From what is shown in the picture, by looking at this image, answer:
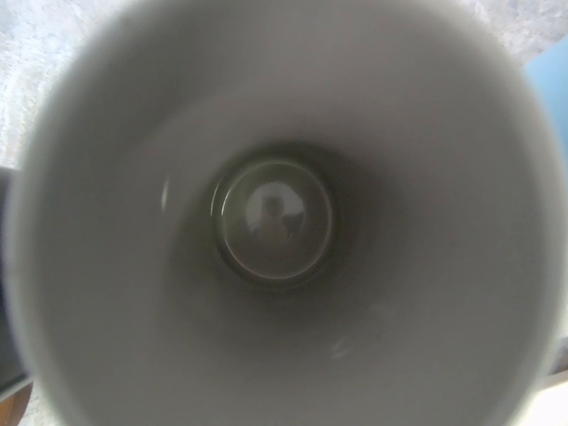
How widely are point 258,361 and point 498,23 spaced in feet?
0.83

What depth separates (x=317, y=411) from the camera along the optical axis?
58 millimetres

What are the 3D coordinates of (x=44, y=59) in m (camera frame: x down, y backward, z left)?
(-0.095, -0.157, 0.159)

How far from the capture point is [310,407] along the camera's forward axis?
6.0 cm

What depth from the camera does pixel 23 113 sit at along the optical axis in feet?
0.51

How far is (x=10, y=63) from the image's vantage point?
0.15m

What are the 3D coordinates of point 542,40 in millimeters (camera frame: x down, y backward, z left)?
(-114, -176, -183)

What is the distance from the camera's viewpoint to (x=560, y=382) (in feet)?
0.52

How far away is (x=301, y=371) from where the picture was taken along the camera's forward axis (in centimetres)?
7.1

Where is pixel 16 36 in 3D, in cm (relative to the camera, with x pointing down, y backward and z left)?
(-11.0, -15.7, 17.7)

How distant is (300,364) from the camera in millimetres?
73

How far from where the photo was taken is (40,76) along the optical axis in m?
0.16

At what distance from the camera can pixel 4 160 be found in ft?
0.50
